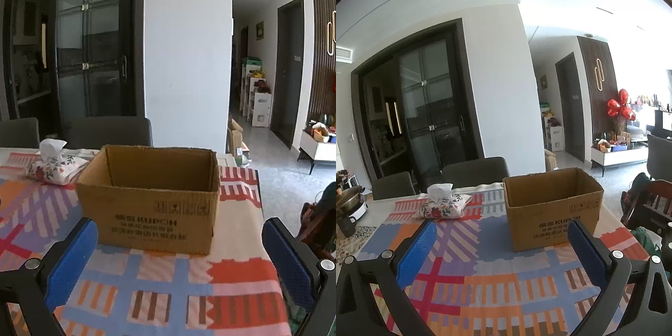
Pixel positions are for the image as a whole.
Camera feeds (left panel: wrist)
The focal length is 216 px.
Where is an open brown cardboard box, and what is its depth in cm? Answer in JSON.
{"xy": [149, 195], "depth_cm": 30.5}
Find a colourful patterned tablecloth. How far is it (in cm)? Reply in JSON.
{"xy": [163, 300], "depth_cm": 27.9}
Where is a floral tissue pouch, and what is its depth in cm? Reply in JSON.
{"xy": [55, 165], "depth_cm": 55.3}
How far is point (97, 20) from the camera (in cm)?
130.8
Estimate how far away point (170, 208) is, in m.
0.313
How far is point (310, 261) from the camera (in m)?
0.068
